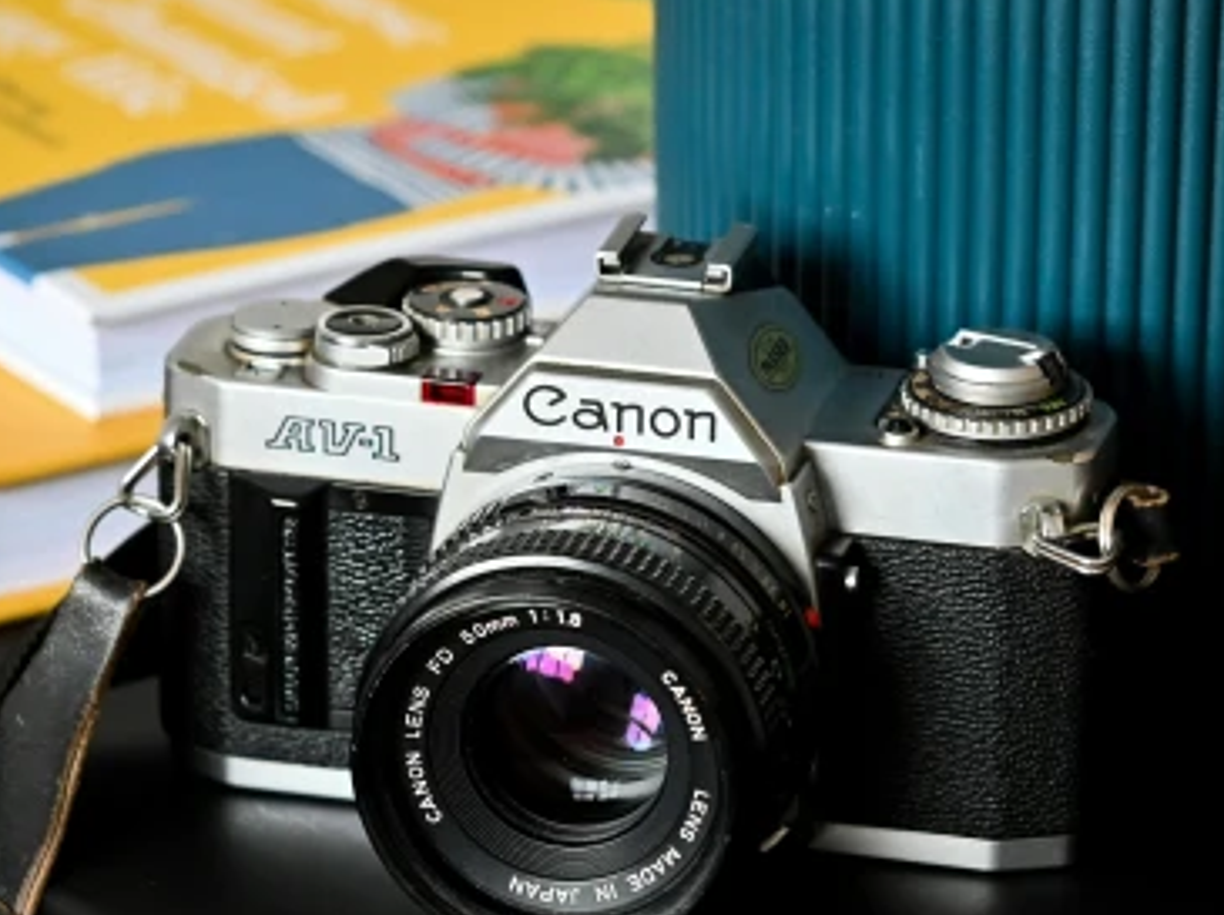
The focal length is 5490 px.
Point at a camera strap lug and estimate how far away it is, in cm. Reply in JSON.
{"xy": [152, 504], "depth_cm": 79.1}
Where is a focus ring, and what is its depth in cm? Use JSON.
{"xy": [645, 568], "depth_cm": 73.8}
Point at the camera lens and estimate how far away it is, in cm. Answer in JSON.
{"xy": [581, 715], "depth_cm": 78.3}
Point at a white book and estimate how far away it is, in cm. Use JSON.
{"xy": [196, 118], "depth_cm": 95.7}
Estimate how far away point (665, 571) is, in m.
0.74
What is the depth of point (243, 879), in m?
0.78
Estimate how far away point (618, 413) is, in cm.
75.9
